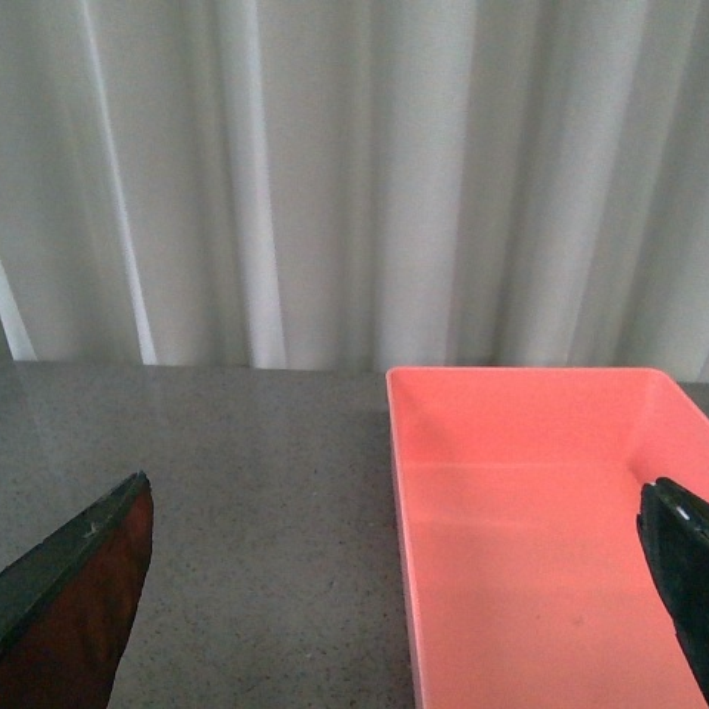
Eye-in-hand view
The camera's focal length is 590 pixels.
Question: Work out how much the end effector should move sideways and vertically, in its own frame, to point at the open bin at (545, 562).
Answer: right: 148mm; down: 284mm

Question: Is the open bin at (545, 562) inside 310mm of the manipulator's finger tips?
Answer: no

